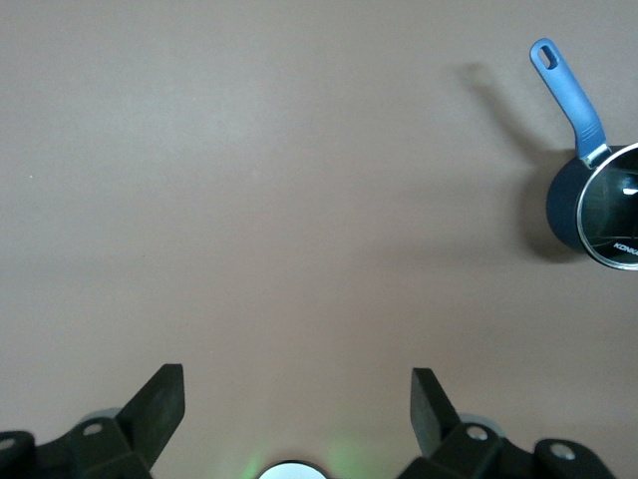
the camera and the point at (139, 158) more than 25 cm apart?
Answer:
yes
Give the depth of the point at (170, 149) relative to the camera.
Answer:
22.9 in
